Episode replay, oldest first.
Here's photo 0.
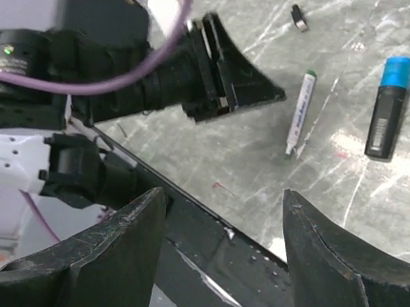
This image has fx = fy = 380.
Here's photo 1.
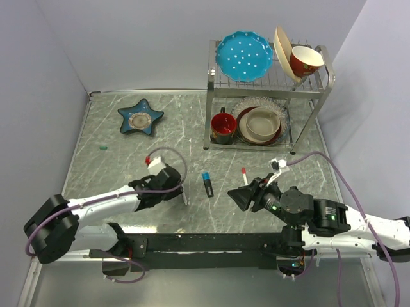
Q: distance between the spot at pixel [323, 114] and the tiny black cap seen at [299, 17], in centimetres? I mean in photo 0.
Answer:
14.2
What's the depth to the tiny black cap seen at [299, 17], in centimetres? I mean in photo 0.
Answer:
47.4
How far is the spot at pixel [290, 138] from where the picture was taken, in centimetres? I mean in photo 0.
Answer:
43.8
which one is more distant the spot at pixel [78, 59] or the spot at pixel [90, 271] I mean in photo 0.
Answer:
spot at pixel [78, 59]
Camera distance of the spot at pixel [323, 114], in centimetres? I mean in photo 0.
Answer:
42.1
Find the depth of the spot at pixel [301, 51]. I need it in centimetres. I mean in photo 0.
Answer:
47.0
